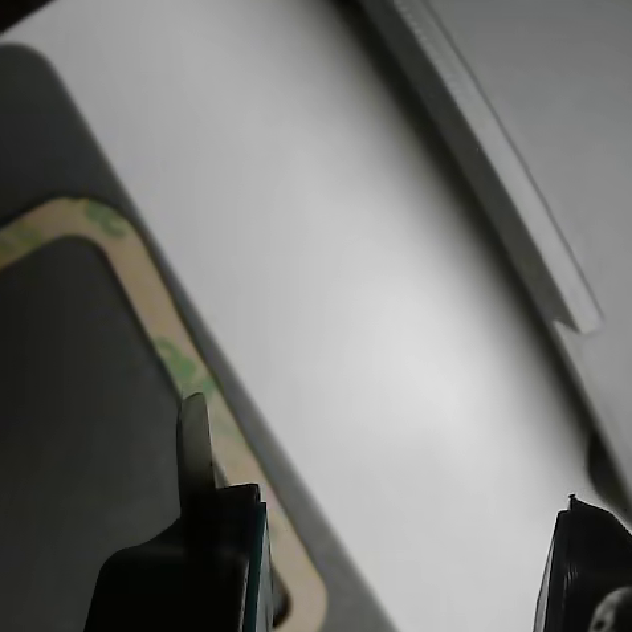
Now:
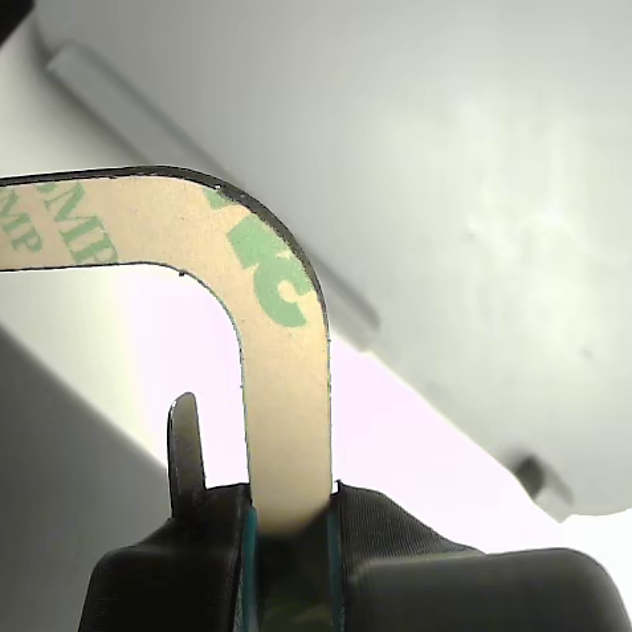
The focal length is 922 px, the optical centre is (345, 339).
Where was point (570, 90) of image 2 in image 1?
out of view
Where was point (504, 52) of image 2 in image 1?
out of view
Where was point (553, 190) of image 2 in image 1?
out of view
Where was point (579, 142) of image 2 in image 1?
out of view
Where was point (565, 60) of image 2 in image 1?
out of view
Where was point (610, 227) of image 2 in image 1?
out of view
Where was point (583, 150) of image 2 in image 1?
out of view
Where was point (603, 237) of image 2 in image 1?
out of view
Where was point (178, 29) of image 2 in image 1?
out of view
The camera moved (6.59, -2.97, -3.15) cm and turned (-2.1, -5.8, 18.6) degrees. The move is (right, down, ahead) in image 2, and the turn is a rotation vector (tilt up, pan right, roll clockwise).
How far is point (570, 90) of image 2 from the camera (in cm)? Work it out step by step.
Match in image 1: out of view, so can't triangulate
Estimated depth ≈ 23.3 cm
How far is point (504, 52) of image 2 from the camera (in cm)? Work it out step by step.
Match in image 1: out of view, so can't triangulate
Estimated depth ≈ 22.9 cm
